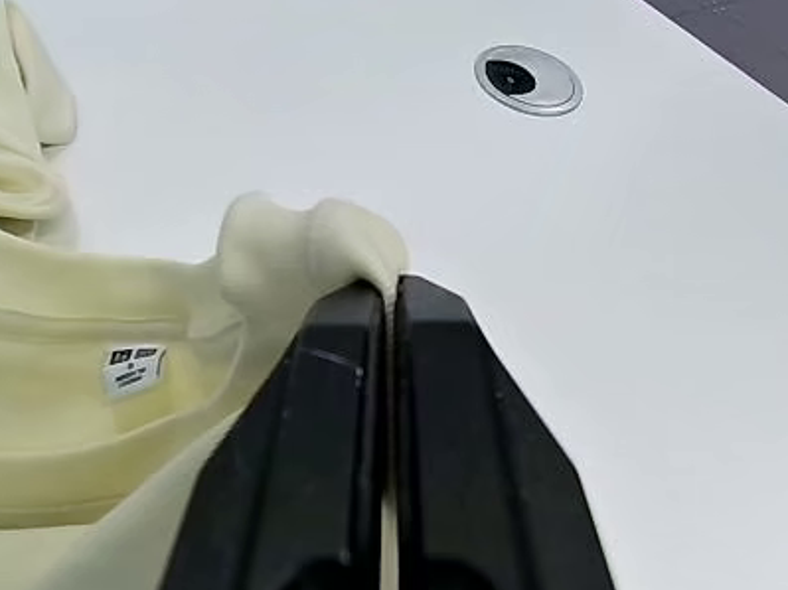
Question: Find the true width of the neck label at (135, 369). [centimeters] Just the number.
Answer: 1.6

